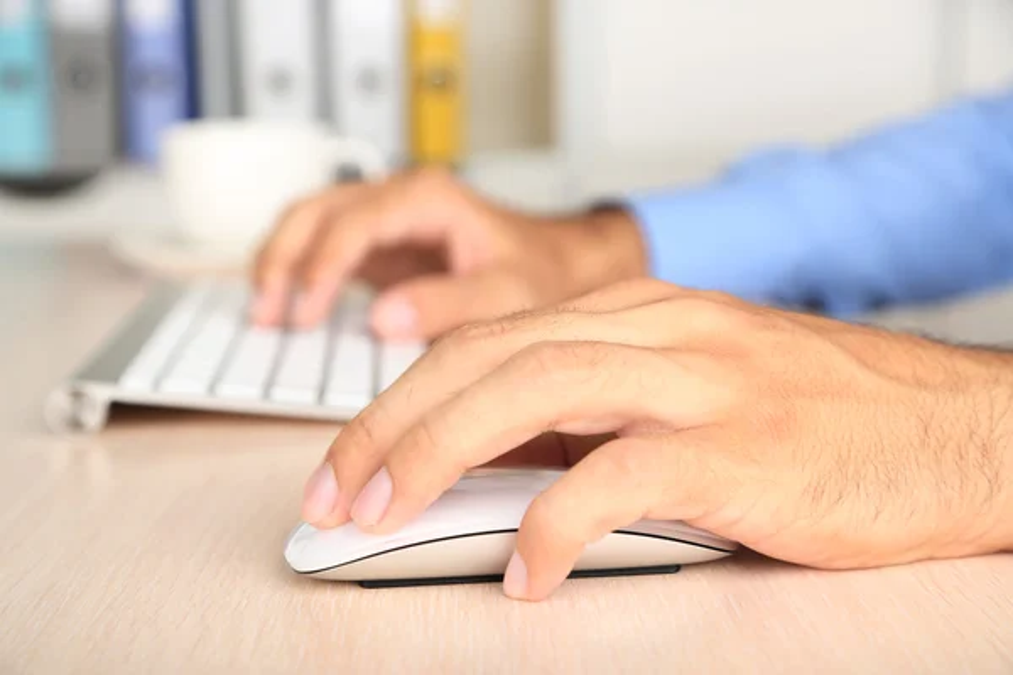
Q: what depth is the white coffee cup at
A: 101.8 centimetres
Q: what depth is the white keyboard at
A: 72.6 centimetres
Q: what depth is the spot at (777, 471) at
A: 54.7 centimetres
